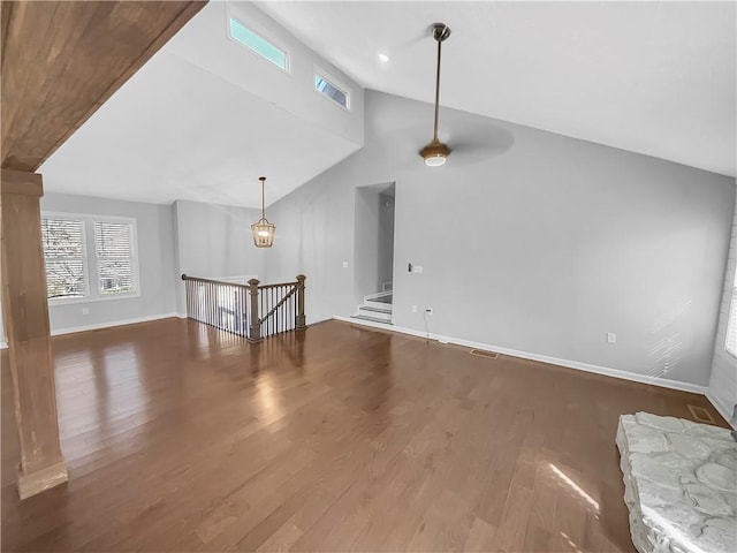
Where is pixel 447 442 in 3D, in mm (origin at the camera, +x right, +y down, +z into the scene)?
(652, 1375, 2457)

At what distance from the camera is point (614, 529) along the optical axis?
69.1 inches

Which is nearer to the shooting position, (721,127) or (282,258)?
(721,127)

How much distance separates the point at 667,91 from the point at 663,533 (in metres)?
2.58

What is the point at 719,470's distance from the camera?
1.97m

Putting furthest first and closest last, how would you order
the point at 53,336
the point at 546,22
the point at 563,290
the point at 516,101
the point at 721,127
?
the point at 53,336 → the point at 563,290 → the point at 516,101 → the point at 721,127 → the point at 546,22

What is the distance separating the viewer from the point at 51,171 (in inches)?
171

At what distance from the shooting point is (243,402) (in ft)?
9.77

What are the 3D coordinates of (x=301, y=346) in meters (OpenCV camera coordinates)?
(-1.06, 1.10, 4.69)

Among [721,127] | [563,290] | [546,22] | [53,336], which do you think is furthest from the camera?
[53,336]

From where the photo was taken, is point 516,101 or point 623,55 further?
point 516,101

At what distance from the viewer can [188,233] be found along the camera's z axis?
643cm

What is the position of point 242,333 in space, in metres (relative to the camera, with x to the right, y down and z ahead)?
(-2.20, 0.99, 5.18)

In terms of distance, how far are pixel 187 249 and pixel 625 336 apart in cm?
777

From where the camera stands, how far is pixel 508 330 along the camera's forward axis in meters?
4.50

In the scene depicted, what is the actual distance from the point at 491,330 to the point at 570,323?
1.05 metres

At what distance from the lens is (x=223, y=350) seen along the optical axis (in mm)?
4398

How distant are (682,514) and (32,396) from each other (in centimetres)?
392

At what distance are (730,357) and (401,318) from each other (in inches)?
157

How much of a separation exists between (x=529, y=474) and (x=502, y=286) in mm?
2815

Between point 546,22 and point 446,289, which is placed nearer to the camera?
point 546,22

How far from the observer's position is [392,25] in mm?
2531

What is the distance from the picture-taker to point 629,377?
3705mm
